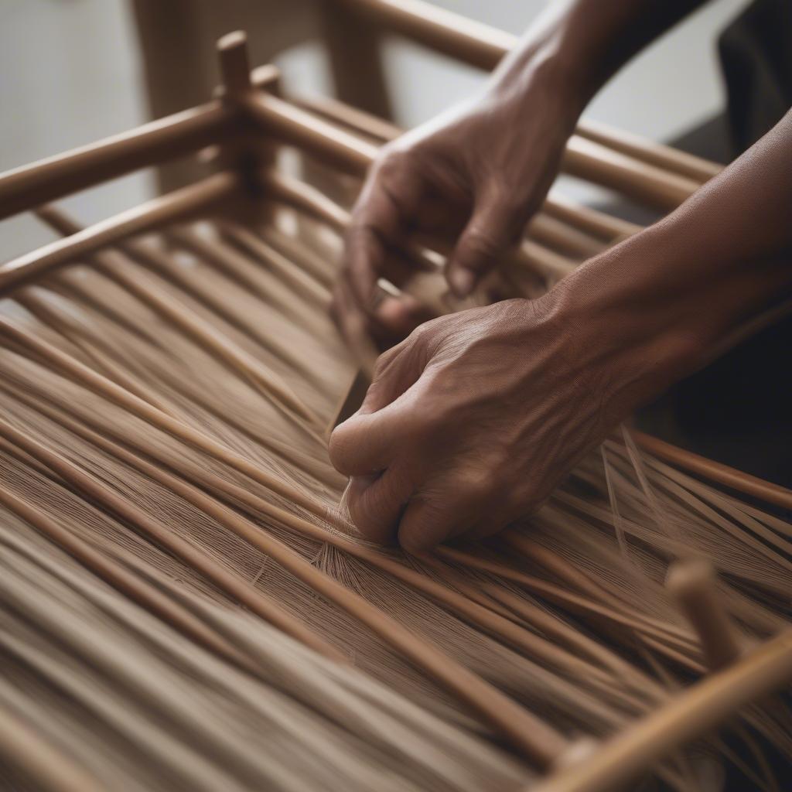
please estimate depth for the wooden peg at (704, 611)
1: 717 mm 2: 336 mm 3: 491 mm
3
